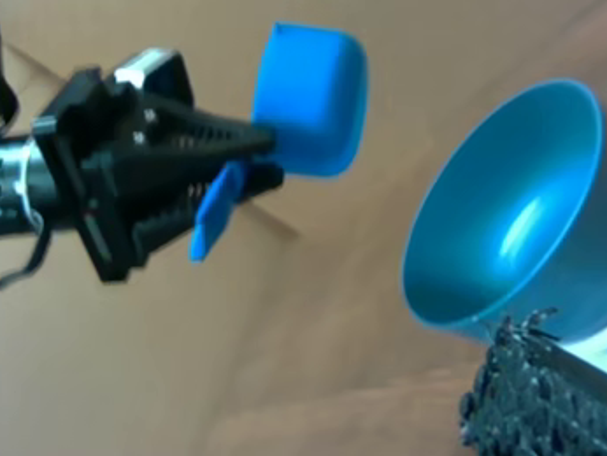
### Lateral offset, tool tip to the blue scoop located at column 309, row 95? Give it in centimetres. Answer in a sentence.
I need to move sideways to line up with the blue scoop located at column 309, row 95, and the move is 5 centimetres to the right.

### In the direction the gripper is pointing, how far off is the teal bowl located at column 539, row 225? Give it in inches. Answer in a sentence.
The forward offset of the teal bowl located at column 539, row 225 from the gripper's fingertips along the gripper's axis is 10 inches.

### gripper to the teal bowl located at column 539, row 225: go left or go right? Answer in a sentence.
Relative to my fingers, the teal bowl located at column 539, row 225 is on my right.

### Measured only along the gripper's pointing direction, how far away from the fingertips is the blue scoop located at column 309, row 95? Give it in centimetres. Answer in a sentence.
Only counting the approach direction, the blue scoop located at column 309, row 95 is forward of the fingertip plane by 22 centimetres.

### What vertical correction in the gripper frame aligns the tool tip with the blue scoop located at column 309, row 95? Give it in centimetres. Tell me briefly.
Move 3 centimetres down.

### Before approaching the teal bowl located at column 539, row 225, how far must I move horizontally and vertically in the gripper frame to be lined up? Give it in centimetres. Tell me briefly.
Shift 21 centimetres to the right and 14 centimetres down.

